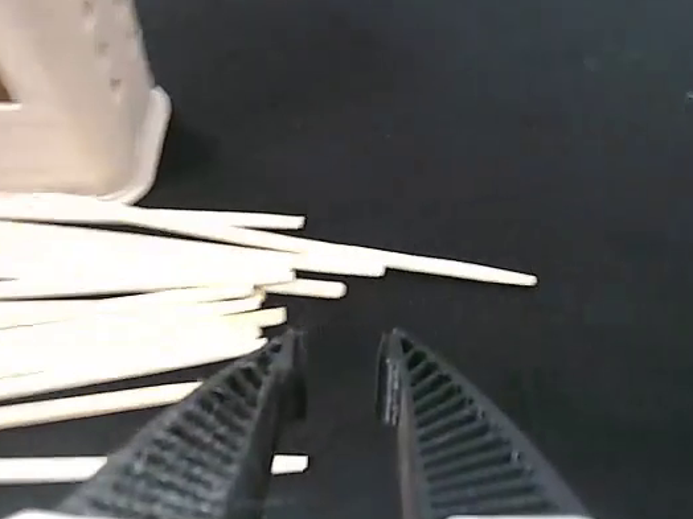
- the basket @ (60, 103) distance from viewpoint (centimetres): 19
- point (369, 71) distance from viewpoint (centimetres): 27
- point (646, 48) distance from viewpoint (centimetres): 29
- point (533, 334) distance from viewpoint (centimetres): 21
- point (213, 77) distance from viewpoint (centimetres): 27
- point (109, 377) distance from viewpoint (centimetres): 20
